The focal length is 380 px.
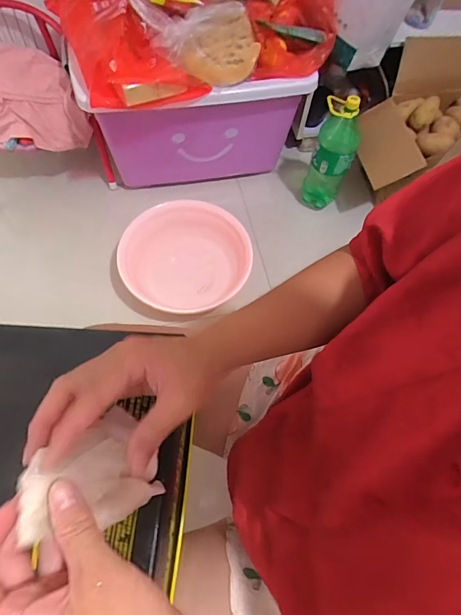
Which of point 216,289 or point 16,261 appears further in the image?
point 16,261

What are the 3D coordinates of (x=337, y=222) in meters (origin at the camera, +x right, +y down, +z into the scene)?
(0.317, -0.251, 1.132)

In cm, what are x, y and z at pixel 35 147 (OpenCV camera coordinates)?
(-50.1, -41.2, 98.1)

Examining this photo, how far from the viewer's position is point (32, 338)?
350 mm

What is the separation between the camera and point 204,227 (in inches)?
40.52

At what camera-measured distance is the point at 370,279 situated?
0.343 m

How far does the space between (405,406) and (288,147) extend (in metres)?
1.156

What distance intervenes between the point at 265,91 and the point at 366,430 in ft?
2.756

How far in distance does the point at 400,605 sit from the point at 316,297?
219 mm

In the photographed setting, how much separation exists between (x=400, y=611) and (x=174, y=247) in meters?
0.884

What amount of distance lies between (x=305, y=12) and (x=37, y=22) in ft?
2.314

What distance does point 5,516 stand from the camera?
208 millimetres

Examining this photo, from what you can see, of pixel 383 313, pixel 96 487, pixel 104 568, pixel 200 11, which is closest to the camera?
pixel 104 568

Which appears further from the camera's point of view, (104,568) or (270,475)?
(270,475)

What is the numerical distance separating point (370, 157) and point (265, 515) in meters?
0.928

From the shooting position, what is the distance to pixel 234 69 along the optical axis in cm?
83.8

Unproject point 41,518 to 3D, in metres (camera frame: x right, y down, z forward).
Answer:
(-0.103, 0.115, 0.208)

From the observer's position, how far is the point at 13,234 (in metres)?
1.151

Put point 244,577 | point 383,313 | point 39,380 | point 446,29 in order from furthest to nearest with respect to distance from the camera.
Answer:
point 446,29 > point 244,577 > point 39,380 > point 383,313

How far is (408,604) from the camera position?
212 mm

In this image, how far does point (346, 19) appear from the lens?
2.781 feet

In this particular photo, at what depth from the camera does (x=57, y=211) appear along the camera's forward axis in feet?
3.880

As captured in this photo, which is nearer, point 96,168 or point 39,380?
point 39,380
